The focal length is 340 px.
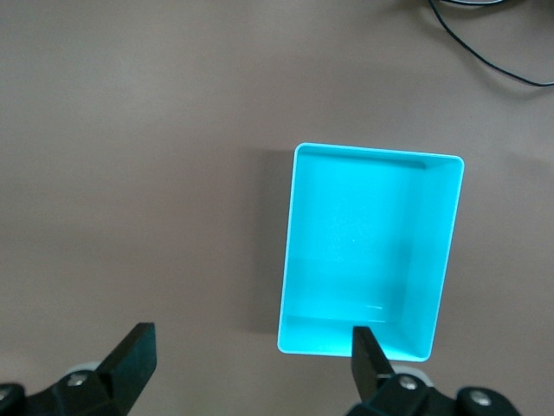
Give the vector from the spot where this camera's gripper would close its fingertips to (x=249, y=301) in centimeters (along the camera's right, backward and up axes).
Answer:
(-4.2, -44.5, -10.7)

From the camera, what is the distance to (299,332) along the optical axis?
0.581 meters

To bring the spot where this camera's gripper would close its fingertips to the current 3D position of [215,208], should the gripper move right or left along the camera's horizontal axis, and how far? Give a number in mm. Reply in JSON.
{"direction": "left", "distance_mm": 99}

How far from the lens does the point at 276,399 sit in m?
0.644

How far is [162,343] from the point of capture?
62.2 cm

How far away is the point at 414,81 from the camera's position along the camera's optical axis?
548 millimetres

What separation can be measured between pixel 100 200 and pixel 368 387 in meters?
0.573

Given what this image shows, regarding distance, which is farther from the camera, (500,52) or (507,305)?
(507,305)

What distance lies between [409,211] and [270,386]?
42.0 centimetres

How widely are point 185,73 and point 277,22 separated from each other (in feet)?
0.552

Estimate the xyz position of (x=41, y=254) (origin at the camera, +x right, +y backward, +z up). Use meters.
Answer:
(-0.421, -0.590, -0.080)

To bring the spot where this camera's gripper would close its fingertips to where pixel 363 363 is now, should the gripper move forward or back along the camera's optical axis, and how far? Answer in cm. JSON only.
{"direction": "back", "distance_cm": 3.6}

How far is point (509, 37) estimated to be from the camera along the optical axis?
53.7 cm

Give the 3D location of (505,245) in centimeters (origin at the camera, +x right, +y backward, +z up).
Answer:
(40.7, -59.7, -6.5)

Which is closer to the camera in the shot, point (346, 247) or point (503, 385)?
point (346, 247)

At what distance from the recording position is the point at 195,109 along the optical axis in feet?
1.807

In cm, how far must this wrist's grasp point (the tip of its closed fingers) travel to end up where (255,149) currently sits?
43.1

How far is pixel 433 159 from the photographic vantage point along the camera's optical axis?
501 millimetres

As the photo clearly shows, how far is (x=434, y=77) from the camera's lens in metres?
0.547

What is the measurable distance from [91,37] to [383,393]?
0.635m

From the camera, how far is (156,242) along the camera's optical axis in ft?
1.930

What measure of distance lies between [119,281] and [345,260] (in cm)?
40.7

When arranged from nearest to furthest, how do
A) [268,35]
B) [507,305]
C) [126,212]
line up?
[268,35]
[126,212]
[507,305]

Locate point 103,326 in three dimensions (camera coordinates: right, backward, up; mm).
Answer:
(-325, -615, -216)

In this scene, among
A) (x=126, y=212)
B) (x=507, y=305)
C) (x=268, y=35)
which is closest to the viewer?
(x=268, y=35)

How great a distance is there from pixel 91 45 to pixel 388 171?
527mm
